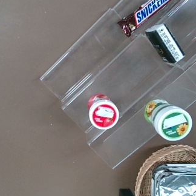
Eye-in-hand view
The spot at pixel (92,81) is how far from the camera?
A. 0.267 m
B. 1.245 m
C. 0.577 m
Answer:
C. 0.577 m
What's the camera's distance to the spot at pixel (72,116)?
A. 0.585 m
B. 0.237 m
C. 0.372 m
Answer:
A. 0.585 m
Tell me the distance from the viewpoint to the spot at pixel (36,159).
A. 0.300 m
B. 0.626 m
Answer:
B. 0.626 m
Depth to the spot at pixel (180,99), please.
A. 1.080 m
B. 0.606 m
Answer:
B. 0.606 m
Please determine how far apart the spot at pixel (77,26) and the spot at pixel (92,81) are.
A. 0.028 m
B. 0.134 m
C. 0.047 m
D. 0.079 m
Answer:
B. 0.134 m
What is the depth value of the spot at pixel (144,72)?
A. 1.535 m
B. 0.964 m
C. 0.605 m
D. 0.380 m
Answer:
C. 0.605 m
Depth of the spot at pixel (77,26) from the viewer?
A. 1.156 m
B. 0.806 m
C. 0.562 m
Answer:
C. 0.562 m
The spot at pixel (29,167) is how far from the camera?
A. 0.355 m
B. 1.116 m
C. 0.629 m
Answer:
C. 0.629 m
